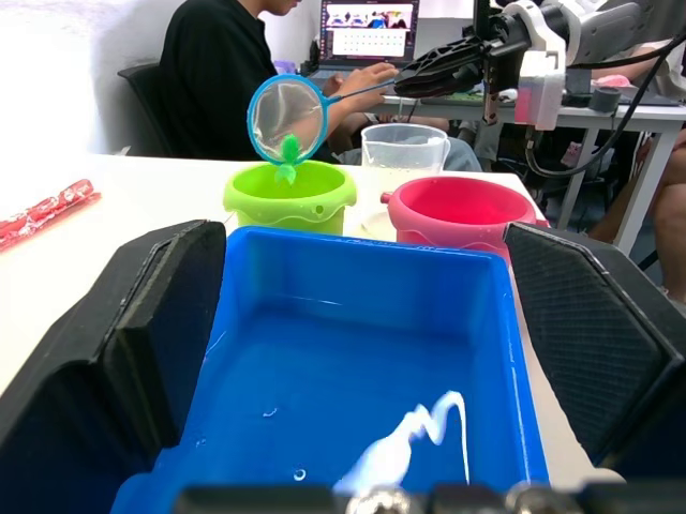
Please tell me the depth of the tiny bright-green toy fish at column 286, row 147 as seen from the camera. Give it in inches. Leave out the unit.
14.9
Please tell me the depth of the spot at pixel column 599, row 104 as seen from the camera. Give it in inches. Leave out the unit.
39.0
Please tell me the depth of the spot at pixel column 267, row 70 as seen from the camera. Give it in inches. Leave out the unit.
40.6
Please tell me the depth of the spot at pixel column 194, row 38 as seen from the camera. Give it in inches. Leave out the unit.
34.5
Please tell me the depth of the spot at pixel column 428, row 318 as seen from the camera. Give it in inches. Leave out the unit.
11.8
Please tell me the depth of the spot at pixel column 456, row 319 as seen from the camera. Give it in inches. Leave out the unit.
11.6
